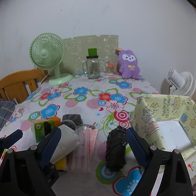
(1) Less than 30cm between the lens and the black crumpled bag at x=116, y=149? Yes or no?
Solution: yes
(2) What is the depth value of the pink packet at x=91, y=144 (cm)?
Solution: Depth: 19.3cm.
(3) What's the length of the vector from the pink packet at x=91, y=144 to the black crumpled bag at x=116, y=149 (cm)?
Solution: The distance is about 6.1cm.
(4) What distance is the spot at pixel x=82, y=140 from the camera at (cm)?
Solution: Its depth is about 18.6cm.
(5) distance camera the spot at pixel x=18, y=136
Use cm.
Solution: Maybe 11.7cm.
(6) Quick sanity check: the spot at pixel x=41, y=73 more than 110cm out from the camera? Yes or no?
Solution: no
